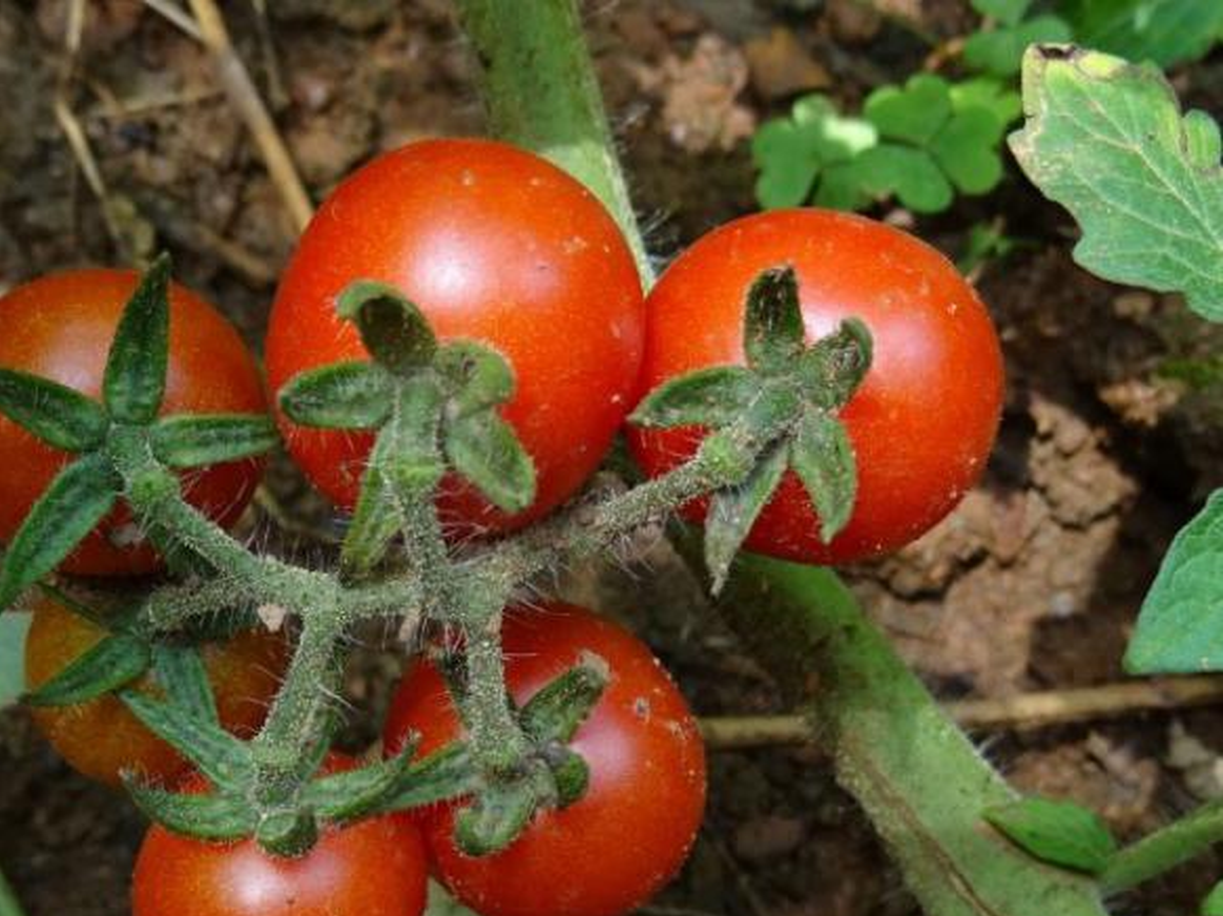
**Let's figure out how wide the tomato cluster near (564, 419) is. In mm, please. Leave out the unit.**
67

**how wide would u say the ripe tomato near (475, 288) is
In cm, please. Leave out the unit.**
2.5

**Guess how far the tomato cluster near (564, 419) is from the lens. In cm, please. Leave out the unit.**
17.2

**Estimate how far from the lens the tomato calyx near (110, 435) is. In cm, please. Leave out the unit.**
17.0

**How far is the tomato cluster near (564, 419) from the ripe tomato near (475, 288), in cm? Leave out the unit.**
1.1

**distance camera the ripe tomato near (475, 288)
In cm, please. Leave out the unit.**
16.9

